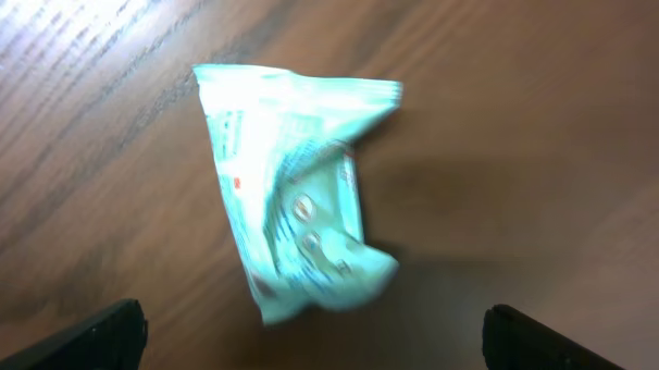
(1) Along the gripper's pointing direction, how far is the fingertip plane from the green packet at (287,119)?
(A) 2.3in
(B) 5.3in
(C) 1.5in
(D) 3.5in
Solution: A
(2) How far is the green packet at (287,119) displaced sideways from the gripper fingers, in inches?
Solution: left by 0.3in
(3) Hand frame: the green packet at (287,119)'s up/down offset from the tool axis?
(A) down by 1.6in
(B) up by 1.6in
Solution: B
